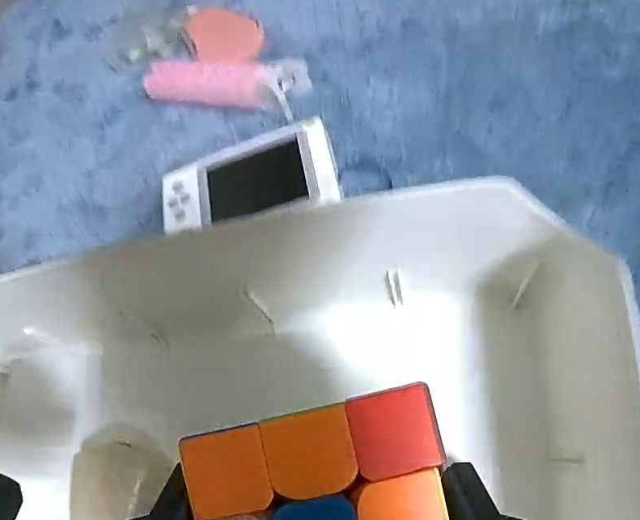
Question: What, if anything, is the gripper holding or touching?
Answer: It is holding a puzzle cube with orange, red and blue squares.

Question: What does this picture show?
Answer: A gripper with a colourful puzzle cube is over a white bin, with a white handheld device and a pink item on a mottled blue surface beyond it.

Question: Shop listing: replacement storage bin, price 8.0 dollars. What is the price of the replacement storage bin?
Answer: The replacement storage bin costs 8.0 dollars.

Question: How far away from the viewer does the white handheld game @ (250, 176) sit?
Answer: 23.3 cm

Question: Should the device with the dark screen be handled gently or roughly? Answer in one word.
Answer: Gently

